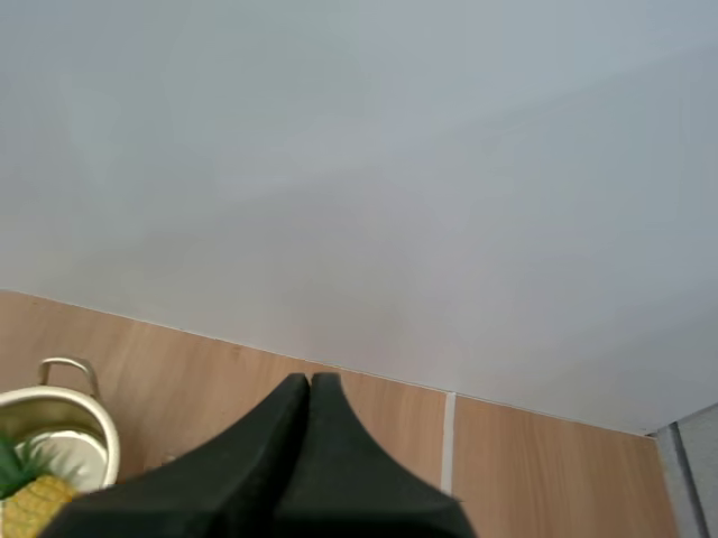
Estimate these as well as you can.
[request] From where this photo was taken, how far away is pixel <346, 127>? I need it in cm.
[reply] 28.2
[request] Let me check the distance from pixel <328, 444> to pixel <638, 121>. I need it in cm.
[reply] 26.5
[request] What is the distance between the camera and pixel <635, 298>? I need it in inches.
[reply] 14.2
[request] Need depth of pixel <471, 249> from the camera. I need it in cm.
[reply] 34.9
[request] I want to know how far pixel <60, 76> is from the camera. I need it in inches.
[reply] 11.3
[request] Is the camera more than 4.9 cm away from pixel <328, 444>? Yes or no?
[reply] yes
